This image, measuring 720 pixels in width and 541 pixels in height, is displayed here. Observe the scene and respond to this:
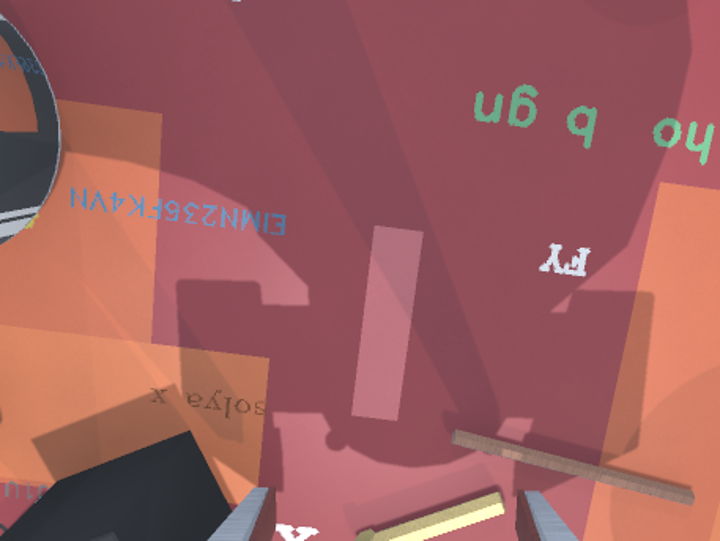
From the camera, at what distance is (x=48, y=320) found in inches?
6.62

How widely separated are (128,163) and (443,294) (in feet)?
0.28

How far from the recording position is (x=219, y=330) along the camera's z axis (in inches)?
6.49

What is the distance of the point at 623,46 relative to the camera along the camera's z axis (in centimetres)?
14.1

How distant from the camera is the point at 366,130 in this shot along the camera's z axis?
15.1 centimetres

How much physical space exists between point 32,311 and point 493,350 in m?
0.12

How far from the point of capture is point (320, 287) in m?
0.16

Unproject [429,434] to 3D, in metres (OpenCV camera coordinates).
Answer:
(0.019, 0.045, 0.167)

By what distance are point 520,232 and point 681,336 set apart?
52 millimetres

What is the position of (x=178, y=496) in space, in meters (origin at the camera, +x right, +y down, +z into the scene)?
(-0.044, 0.055, 0.154)

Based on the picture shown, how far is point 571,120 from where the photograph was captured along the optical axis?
0.15 m

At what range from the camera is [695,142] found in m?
0.14

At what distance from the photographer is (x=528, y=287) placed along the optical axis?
0.510 feet
